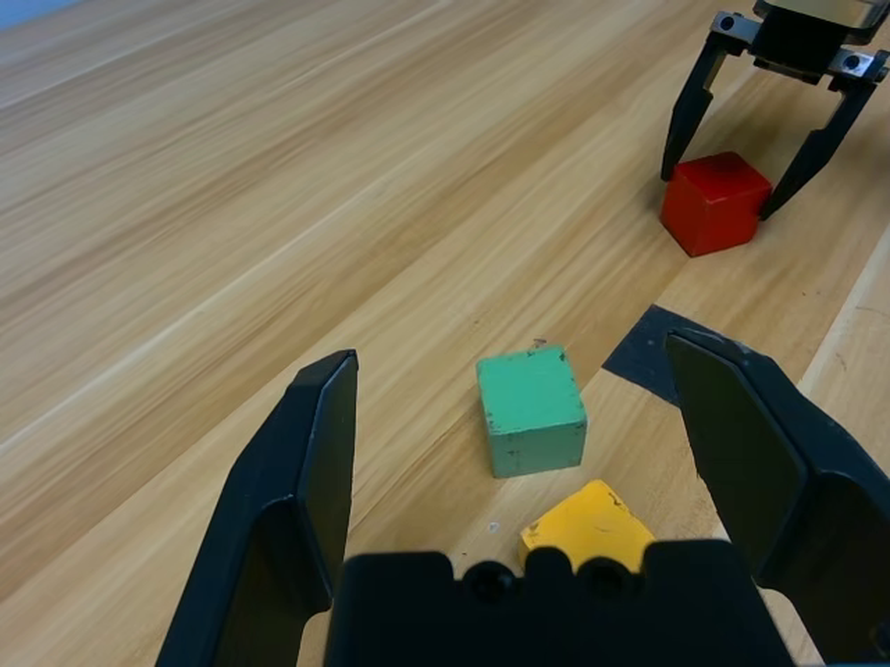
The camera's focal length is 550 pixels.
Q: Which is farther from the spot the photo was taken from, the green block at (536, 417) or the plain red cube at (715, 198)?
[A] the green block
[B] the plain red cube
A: B
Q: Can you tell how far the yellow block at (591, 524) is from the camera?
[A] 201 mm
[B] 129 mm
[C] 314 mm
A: A
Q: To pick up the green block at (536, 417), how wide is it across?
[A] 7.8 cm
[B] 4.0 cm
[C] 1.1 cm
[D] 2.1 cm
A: B
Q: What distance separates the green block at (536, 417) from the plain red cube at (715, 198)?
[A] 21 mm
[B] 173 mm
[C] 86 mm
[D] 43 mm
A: B
